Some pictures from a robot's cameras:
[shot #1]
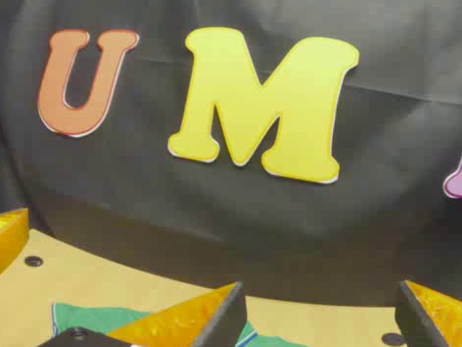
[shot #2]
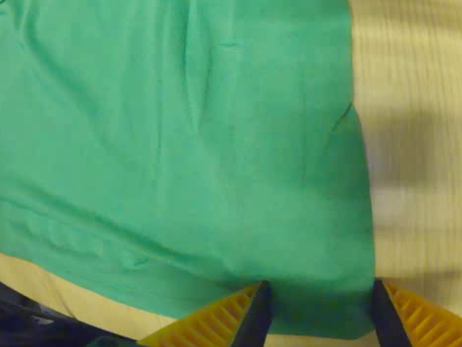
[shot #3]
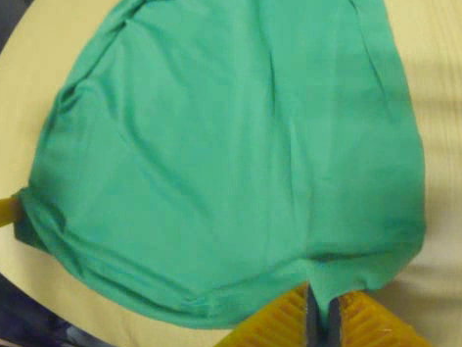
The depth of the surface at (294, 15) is 21.9 centimeters.
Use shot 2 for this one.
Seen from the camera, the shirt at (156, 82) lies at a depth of 14.5 centimeters.
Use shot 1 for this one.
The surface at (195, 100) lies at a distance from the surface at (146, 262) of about 45.1 centimeters.
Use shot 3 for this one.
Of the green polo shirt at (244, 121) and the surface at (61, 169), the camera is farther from the surface at (61, 169).
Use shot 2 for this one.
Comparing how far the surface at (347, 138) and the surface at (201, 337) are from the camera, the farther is the surface at (347, 138).
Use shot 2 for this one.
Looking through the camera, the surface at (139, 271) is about 15.7 centimeters away.
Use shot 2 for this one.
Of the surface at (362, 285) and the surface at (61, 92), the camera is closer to the surface at (362, 285).
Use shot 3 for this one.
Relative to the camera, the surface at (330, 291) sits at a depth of 13.3 centimeters.
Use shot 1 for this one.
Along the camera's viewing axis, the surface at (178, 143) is 64.3 centimeters out.
